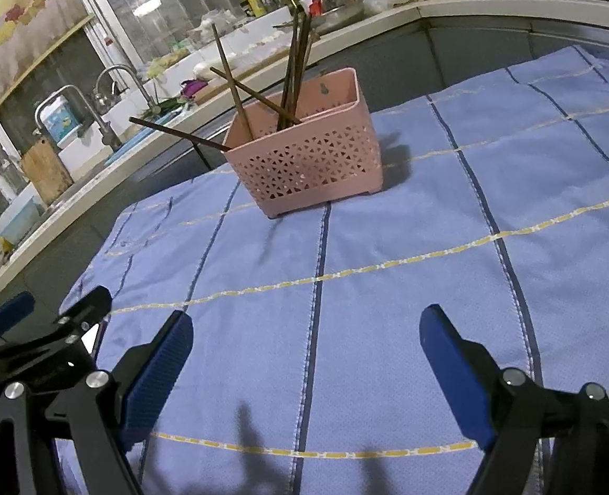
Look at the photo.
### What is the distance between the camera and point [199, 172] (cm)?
78.7 centimeters

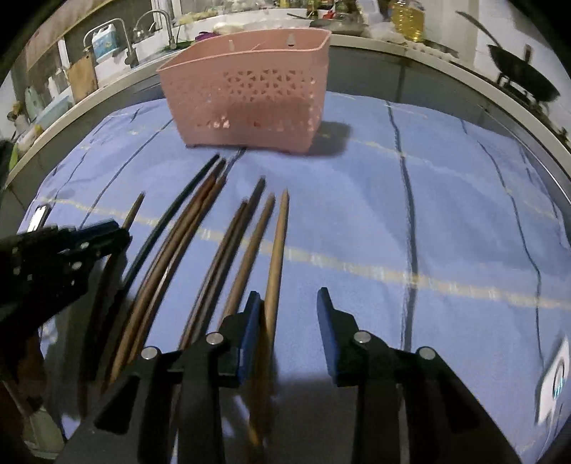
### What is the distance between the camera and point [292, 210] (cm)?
16.2 centimeters

